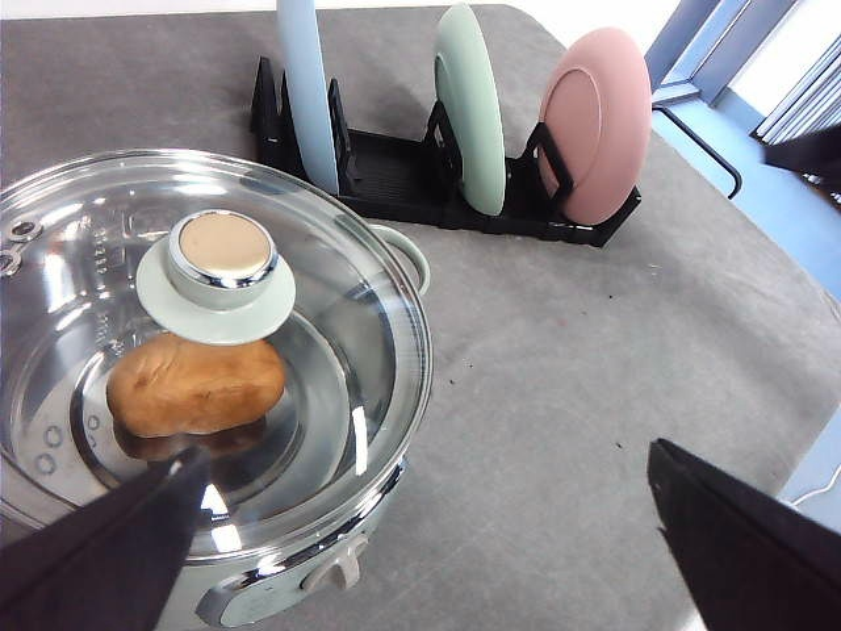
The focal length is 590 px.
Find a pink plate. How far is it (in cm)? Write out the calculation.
Pixel: (599, 125)
Edge pixels: (595, 30), (595, 224)
Size in pixels = 224 - 30 = 194 px
Real size ≈ 19.0 cm
Depth = focal length * real size / size in pixels = 590 * 19.0 / 194 = 57.8 cm
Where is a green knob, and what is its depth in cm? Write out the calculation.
Pixel: (216, 257)
Edge pixels: (171, 232), (264, 335)
Size in pixels = sqrt((264 - 171)^2 + (335 - 232)^2) = 139 px
Real size ≈ 6.1 cm
Depth = focal length * real size / size in pixels = 590 * 6.1 / 139 = 25.9 cm
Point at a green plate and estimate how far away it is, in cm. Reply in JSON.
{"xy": [472, 113], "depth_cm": 51.0}
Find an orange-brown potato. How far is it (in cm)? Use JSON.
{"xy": [193, 387], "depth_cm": 32.8}
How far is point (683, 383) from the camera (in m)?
0.627
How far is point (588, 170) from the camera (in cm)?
59.8
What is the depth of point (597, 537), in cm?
47.7
